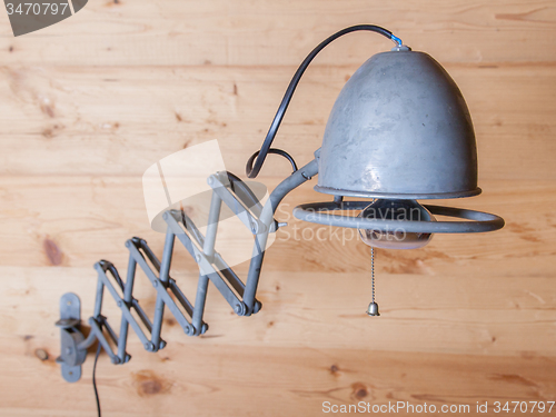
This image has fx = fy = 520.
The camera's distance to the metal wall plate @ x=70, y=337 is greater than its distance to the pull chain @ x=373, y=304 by 246 millimetres.
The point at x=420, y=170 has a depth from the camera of 494 millimetres.
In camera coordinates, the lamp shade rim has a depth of 494 millimetres.
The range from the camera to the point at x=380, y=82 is 516 millimetres.
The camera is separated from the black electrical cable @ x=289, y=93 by 621 millimetres.
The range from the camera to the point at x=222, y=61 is 859 millimetres.
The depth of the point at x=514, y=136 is 840 millimetres.
